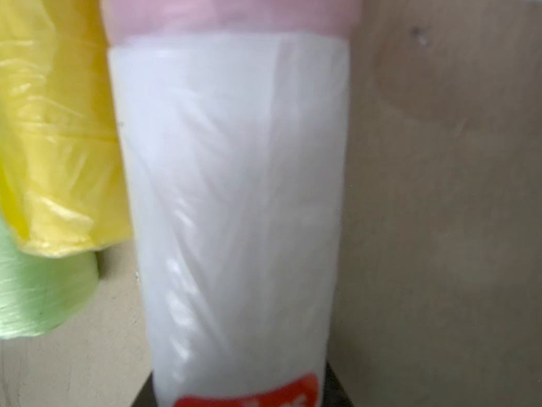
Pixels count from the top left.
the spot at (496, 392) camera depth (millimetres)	88
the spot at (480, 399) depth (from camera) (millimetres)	90
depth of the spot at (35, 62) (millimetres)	87
